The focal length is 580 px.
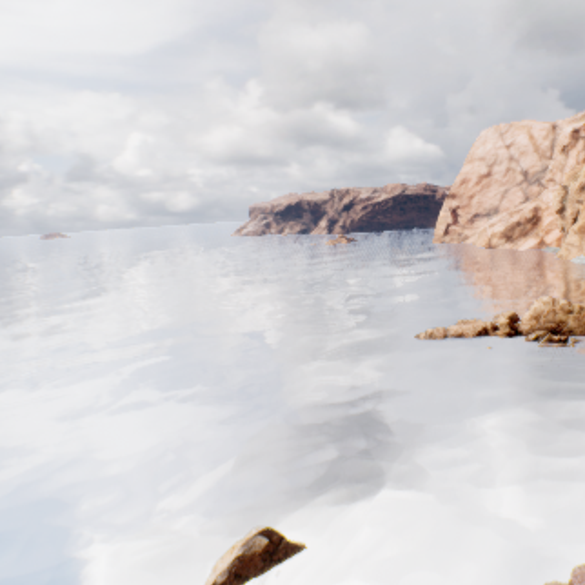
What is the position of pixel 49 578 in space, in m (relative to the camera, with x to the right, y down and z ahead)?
(-6.77, 8.19, 19.98)

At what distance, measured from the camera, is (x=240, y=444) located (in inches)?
1103

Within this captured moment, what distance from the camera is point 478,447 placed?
79.4ft

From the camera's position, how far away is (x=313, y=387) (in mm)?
34641

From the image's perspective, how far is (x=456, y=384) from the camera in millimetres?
32269

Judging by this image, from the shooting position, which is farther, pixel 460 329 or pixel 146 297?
pixel 146 297

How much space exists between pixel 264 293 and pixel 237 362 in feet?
104

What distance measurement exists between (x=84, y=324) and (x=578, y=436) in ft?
168

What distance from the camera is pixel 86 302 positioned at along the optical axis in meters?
79.4

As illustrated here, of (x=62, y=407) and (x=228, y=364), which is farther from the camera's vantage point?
(x=228, y=364)

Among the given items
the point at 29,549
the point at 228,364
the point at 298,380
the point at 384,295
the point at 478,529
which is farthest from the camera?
the point at 384,295

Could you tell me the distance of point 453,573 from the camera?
663 inches

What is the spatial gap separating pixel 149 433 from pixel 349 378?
1123 cm

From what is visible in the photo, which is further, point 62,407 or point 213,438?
point 62,407

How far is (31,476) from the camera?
27.7 metres

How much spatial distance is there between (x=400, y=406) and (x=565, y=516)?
12216mm

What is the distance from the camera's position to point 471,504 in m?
20.1

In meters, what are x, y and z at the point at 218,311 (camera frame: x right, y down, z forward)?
(-6.96, 1.59, 63.53)

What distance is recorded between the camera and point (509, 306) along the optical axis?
5157 centimetres

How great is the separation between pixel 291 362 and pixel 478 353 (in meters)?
12.5

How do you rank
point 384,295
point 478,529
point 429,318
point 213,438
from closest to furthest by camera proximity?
point 478,529, point 213,438, point 429,318, point 384,295

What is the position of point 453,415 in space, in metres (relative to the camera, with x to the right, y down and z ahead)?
(7.91, 5.82, 27.97)

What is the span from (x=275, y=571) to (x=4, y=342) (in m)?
46.8
